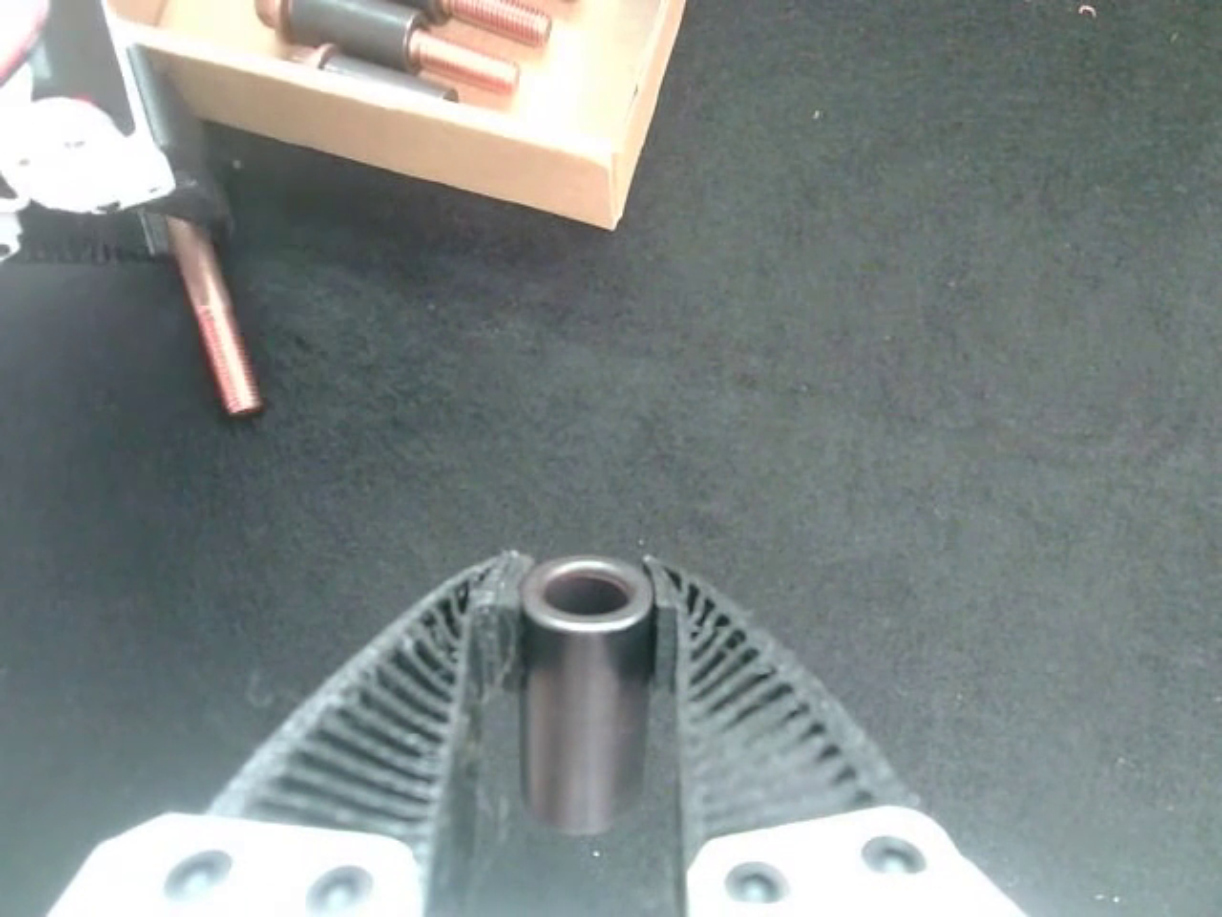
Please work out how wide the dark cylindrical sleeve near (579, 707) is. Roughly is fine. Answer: It measures about 0.02 m.
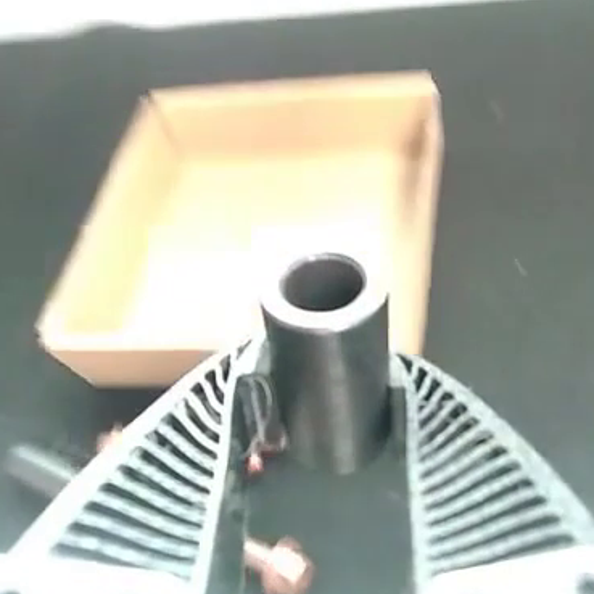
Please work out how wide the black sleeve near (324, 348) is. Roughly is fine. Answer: It measures about 0.02 m.
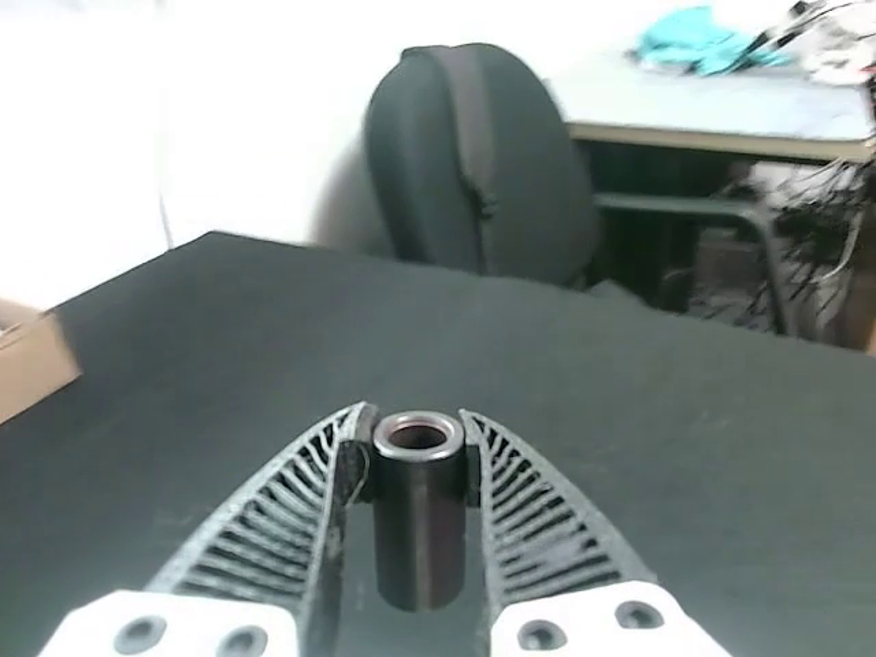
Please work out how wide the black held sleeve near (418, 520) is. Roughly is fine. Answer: It measures about 0.02 m.
